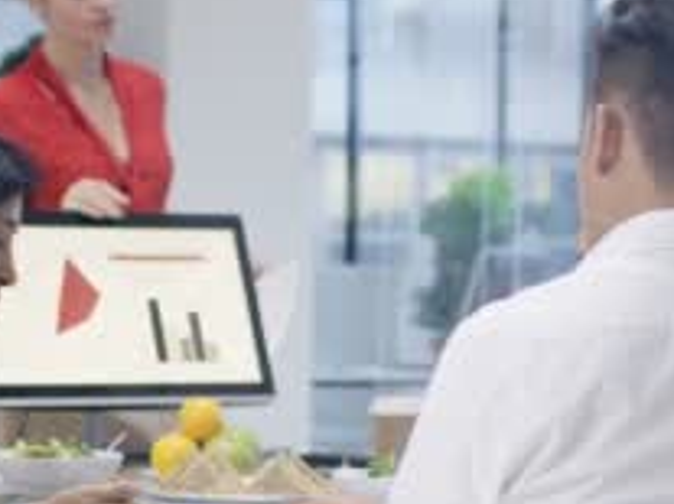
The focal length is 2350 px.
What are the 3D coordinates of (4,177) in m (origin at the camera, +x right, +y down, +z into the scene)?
(-0.36, -0.08, 2.53)

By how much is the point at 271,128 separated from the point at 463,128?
555 mm

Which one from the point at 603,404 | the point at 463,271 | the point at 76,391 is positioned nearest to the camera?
the point at 603,404

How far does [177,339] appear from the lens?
3.46 metres

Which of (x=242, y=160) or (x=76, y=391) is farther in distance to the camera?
(x=242, y=160)

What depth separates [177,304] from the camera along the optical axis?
3.49m

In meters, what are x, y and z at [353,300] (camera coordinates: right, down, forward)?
(0.04, 0.14, 6.54)

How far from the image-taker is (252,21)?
645 cm

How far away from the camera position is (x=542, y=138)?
20.2 feet

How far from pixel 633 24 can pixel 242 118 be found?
4.44 metres

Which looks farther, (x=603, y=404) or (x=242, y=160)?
(x=242, y=160)

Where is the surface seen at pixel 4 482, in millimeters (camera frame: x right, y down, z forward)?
(-443, 309, 3115)

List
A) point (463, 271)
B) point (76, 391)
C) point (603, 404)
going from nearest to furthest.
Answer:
1. point (603, 404)
2. point (76, 391)
3. point (463, 271)

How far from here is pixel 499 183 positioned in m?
6.06

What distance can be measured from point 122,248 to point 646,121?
157 centimetres

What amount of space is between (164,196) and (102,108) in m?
0.20

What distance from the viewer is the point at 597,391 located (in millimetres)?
1885

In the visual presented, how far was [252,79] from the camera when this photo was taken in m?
6.45

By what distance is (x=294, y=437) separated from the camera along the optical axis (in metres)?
6.50

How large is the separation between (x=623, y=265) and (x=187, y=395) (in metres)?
1.58

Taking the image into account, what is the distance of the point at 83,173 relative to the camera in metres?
3.99

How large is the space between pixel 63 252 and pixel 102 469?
1.58 ft

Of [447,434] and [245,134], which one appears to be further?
[245,134]
